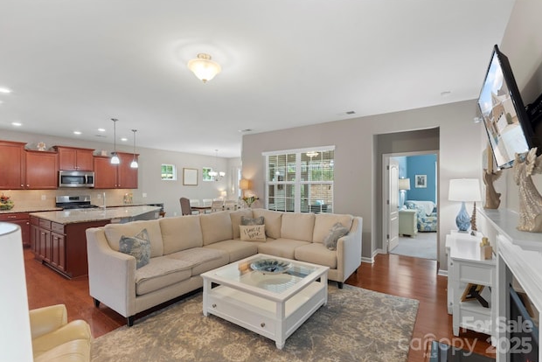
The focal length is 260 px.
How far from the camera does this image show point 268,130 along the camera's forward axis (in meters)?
5.91

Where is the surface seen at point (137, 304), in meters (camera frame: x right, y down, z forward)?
(-1.29, 1.20, 2.48)

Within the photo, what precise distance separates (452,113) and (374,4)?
2863mm

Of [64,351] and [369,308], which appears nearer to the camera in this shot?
[64,351]

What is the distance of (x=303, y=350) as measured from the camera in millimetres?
2105

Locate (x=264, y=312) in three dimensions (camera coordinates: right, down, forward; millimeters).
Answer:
(-59, 1178, 2281)

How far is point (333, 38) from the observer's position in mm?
2180

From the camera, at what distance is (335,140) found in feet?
16.5

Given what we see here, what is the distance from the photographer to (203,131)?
5935 millimetres

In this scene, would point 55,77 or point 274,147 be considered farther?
point 274,147

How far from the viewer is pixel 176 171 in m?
8.93

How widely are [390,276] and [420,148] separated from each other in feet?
7.87

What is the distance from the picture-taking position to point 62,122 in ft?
16.4

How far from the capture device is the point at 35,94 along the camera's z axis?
349cm

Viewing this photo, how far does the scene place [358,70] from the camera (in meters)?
2.78

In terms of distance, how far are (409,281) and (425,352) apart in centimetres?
165

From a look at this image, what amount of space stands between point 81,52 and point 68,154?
16.1 feet

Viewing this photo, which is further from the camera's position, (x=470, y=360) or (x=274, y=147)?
(x=274, y=147)

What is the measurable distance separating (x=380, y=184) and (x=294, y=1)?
4.10 meters

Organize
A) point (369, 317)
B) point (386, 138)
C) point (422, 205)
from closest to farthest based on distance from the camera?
point (369, 317) → point (386, 138) → point (422, 205)

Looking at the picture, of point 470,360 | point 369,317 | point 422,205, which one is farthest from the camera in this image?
point 422,205

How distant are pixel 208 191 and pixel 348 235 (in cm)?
746

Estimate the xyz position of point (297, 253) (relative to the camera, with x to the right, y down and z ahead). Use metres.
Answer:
(0.38, 1.03, 3.64)
